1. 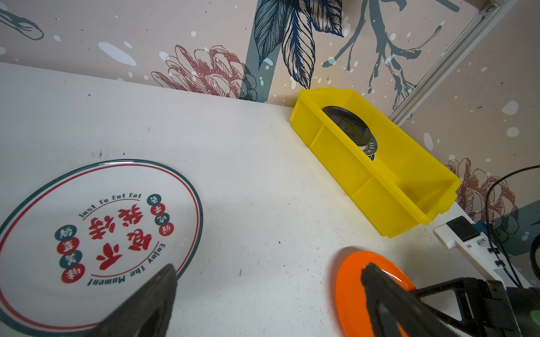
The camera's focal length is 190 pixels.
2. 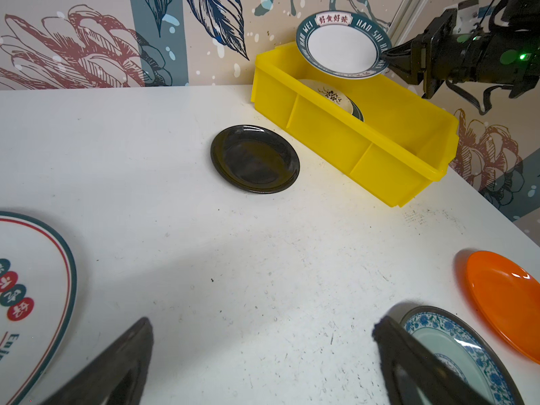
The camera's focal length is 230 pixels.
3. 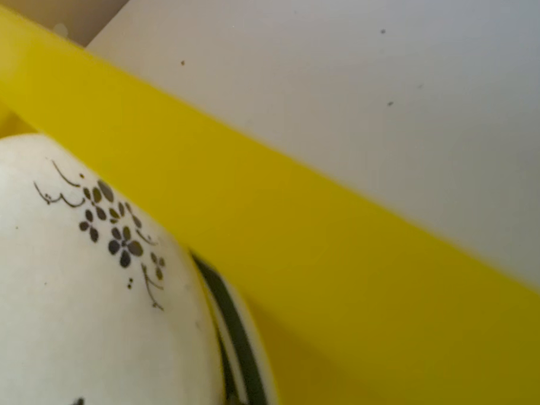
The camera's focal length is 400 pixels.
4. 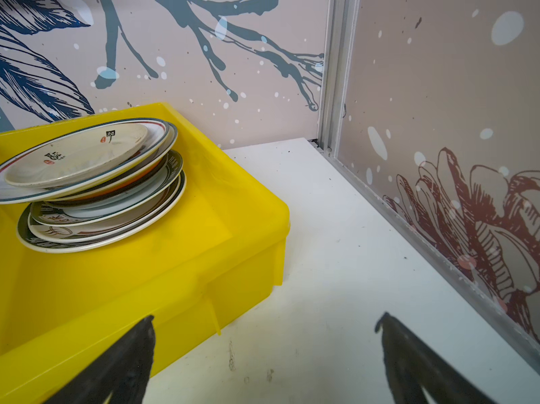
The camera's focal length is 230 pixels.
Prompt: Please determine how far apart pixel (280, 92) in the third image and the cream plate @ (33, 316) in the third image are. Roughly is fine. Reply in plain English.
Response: Best guess: 11 cm.

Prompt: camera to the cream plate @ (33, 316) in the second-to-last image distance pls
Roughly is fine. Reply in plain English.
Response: Maybe 12 cm.

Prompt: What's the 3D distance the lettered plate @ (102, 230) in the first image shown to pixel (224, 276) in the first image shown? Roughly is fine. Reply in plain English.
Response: Best guess: 16 cm.

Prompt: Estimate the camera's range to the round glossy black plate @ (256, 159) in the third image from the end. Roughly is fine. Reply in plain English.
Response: The camera is 39 cm from the round glossy black plate @ (256, 159) in the third image from the end.

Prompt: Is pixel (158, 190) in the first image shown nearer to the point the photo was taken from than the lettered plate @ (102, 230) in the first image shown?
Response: no

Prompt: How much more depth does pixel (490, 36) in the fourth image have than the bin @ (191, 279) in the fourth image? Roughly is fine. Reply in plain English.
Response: 8 cm more distance.

